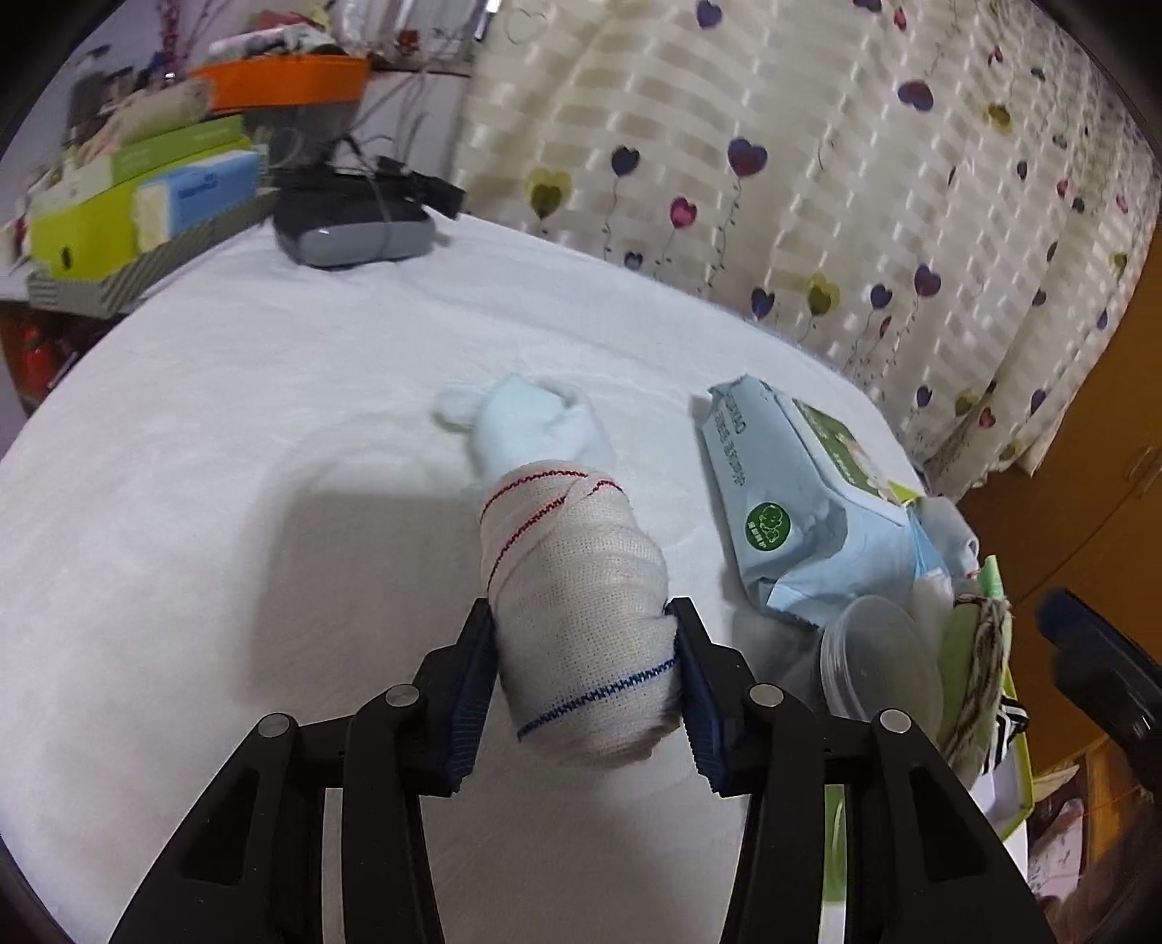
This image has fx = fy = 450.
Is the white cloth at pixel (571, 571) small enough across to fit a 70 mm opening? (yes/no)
yes
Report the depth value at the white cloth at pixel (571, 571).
100 mm
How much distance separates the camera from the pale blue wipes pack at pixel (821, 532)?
175 mm
